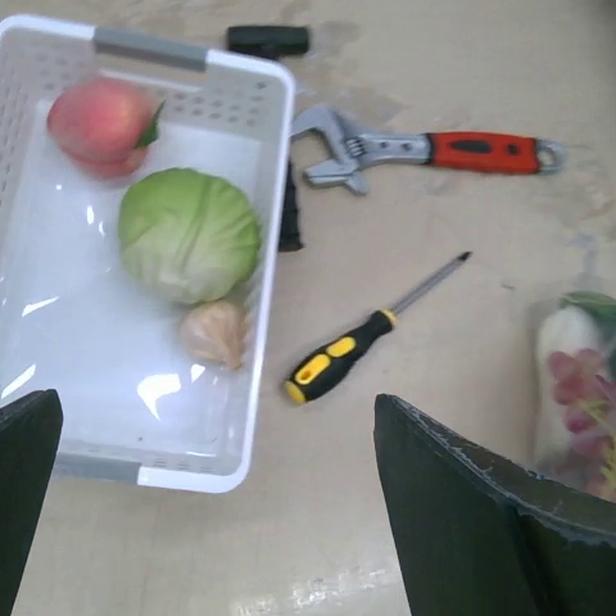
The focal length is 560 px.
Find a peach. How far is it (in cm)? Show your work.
Pixel: (102, 112)
Endpoints: (54, 104), (141, 134)
Size in pixels = √((141 − 54)² + (134 − 104)²) = 92 px
True size ≈ 6.5 cm
Depth = focal length × true size ÷ size in pixels = 560 × 6.5 ÷ 92 = 39.6 cm
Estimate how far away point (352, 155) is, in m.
0.467
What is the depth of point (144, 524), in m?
0.399
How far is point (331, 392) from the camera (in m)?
0.436
